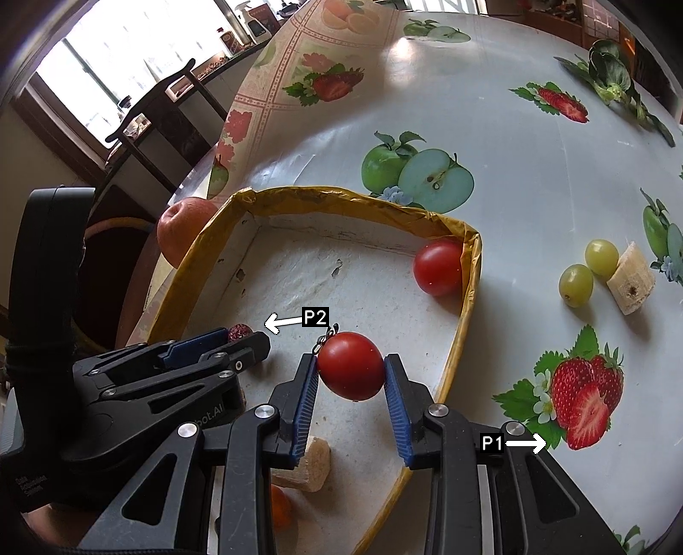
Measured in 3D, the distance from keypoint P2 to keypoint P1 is 19.6cm.
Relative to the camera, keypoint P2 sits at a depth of 18.2cm.
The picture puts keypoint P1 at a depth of 9.7cm.
